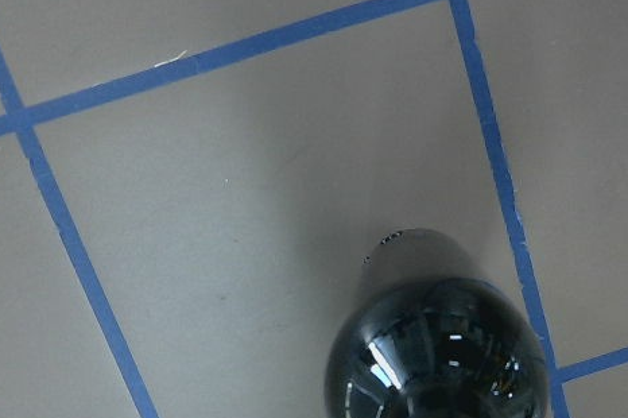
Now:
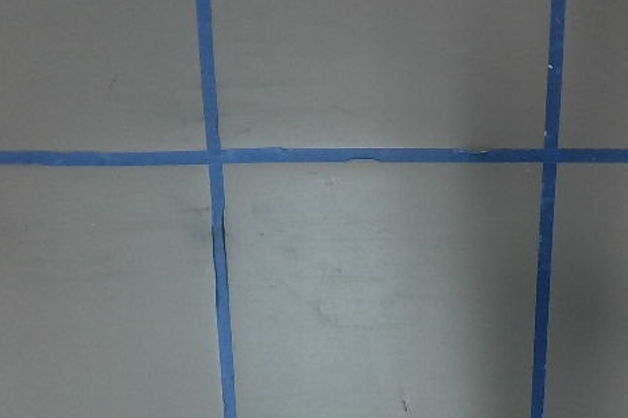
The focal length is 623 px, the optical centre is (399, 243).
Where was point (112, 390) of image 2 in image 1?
out of view
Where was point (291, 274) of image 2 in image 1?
out of view
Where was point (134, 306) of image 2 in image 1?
out of view
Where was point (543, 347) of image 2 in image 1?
[129, 357]
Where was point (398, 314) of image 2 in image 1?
out of view
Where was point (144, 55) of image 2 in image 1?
out of view
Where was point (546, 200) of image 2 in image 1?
[43, 177]
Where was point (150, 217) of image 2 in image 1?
out of view
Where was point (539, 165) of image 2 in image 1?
[12, 136]
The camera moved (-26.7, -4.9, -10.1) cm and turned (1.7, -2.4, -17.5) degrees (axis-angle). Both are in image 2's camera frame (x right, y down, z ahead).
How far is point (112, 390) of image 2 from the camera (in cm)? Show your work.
In image 1: out of view, so can't triangulate
Depth by eye ≈ 49.0 cm
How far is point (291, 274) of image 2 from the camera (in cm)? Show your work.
In image 1: out of view, so can't triangulate
Depth by eye ≈ 46.5 cm
